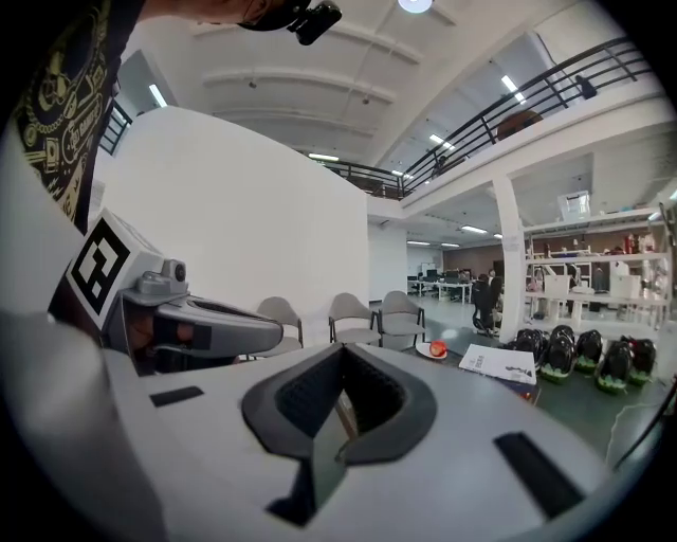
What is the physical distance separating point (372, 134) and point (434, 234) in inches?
175.15

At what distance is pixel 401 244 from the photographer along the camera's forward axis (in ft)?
17.46

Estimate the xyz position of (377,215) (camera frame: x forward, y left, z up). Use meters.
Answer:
(3.643, -0.854, 1.258)

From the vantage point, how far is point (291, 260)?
5.234ft

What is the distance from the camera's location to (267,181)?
1499 millimetres

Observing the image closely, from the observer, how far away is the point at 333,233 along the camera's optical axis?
1.75 m

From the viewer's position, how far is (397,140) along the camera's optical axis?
3.88 meters

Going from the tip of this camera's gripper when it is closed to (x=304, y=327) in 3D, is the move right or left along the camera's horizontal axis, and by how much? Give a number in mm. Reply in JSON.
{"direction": "left", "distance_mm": 391}

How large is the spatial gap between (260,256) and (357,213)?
3.888 feet

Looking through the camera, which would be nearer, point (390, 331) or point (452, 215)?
point (390, 331)

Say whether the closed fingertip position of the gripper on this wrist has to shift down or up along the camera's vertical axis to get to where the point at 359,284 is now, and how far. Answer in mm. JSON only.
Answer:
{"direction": "down", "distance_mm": 133}

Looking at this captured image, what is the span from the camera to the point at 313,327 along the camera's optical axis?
166.4 cm

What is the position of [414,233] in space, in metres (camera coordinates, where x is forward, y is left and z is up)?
(5.609, -2.732, 1.308)

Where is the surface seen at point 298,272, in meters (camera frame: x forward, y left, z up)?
(1.621, 0.439, -0.045)

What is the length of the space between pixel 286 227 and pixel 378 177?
334.2 centimetres

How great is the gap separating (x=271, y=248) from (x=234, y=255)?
0.38 metres

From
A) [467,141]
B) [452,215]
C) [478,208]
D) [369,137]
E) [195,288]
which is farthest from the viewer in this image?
[369,137]

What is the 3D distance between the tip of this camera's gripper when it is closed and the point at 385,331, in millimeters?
1596

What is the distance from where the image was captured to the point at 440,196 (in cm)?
263.2

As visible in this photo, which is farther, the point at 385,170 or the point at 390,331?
the point at 385,170

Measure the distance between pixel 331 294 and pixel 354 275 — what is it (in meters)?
0.35

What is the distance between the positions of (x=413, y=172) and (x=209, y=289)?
7983mm

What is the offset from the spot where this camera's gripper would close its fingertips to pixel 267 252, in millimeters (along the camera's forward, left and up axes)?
(1407, 737, 212)

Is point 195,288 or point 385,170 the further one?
point 385,170

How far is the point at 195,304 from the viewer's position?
118mm

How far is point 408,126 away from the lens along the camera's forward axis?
10.755ft

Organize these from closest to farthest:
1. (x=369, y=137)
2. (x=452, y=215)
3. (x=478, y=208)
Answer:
(x=478, y=208), (x=452, y=215), (x=369, y=137)
